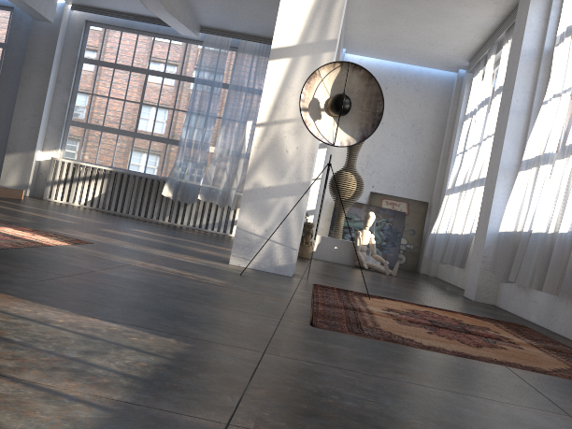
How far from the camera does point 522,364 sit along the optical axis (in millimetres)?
4219

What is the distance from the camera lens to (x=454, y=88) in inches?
633

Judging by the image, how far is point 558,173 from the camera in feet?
24.1

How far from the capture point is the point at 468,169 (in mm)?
12932

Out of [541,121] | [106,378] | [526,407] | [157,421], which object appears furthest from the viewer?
[541,121]

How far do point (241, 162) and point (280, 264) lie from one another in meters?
8.63

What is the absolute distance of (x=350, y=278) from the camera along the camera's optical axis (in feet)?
29.8

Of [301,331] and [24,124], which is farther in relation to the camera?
[24,124]

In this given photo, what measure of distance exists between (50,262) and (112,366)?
258cm

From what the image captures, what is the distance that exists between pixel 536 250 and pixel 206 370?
5.33 m

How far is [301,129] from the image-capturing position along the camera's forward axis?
755 cm

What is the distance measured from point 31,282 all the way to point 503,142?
701 centimetres

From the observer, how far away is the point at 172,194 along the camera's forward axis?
15753 millimetres

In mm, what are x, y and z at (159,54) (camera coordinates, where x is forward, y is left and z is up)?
(16620, 2566, 3234)

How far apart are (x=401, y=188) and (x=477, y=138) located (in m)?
3.55

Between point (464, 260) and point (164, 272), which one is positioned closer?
point (164, 272)

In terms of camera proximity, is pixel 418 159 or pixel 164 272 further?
pixel 418 159

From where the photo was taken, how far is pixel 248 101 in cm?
1635

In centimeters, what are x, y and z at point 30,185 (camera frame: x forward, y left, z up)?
(1648, 513, 58)

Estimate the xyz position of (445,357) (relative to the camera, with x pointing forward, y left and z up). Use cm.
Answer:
(390, -74, -67)

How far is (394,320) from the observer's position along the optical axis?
521 cm

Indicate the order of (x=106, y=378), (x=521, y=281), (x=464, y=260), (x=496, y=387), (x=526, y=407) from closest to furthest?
1. (x=106, y=378)
2. (x=526, y=407)
3. (x=496, y=387)
4. (x=521, y=281)
5. (x=464, y=260)

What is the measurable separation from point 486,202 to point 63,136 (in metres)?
9.81
